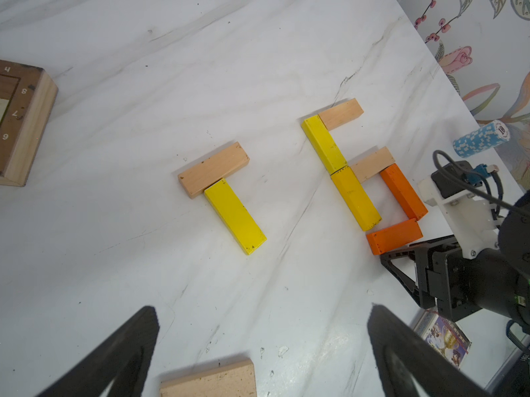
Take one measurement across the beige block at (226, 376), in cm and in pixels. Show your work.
Actual span ≈ 7.7 cm
Opposite edges: (177, 376), (255, 376)
Span in pixels = 255 − 177 = 78 px
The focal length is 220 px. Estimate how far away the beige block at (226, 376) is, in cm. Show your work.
Distance from the camera = focal length × actual span / span in pixels = 220 × 7.7 / 78 = 21.7 cm
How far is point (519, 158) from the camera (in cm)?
50.1
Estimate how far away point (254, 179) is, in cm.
30.5
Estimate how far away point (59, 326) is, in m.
0.207
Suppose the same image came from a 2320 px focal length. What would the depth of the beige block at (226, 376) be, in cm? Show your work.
Distance from the camera = focal length × actual span / span in pixels = 2320 × 7.7 / 78 = 229.0 cm
